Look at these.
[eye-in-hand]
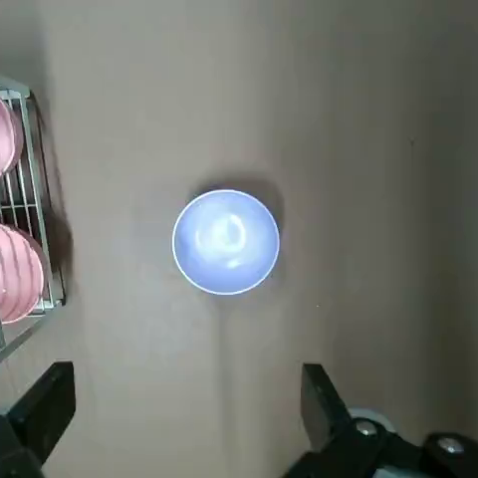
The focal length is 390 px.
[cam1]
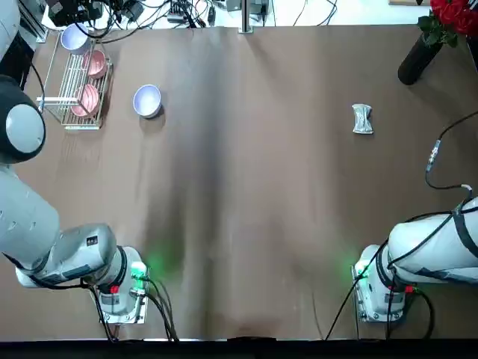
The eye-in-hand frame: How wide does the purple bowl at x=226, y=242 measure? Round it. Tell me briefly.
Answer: Best guess: 14 centimeters.
